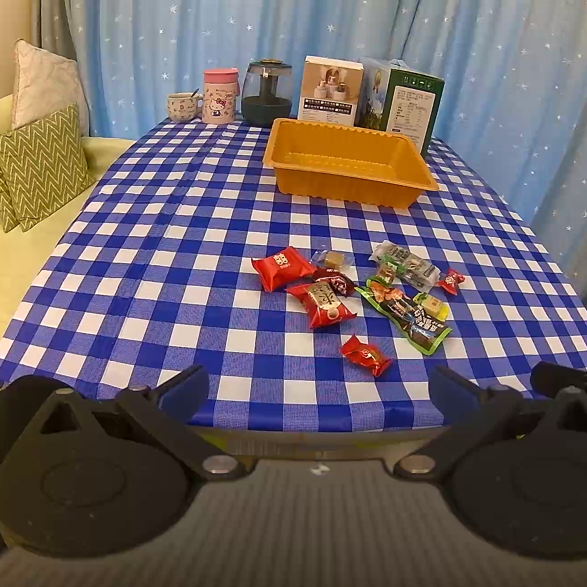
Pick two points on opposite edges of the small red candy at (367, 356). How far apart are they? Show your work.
True size ~ 4.6 cm
Edges: (344, 343), (386, 368)
Apparent size = sqrt((386 - 344)**2 + (368 - 343)**2) = 49 px
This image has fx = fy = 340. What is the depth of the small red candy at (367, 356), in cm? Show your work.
Depth = focal length * true size / apparent size = 340 * 4.6 / 49 = 31.9 cm
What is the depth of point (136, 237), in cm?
40.0
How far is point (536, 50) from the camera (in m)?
0.66
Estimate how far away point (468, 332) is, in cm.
36.3
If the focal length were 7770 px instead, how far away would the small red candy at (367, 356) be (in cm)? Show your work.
Depth = focal length * true size / apparent size = 7770 * 4.6 / 49 = 729.4 cm
